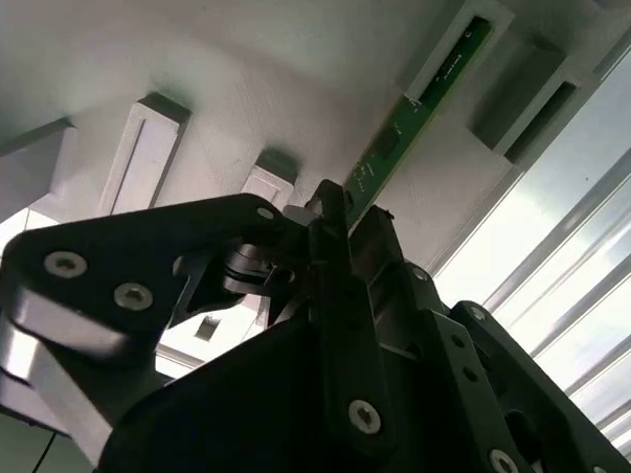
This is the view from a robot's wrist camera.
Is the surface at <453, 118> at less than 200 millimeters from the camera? Yes
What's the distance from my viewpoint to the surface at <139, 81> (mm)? Approximately 154 millimeters.
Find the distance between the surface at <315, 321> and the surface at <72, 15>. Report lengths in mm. About 139 millimeters.
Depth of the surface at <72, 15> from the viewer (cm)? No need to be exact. Around 14 centimeters.
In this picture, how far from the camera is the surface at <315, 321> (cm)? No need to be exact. Somewhere near 9 centimeters.
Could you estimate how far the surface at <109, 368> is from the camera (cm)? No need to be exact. Approximately 7 centimeters.
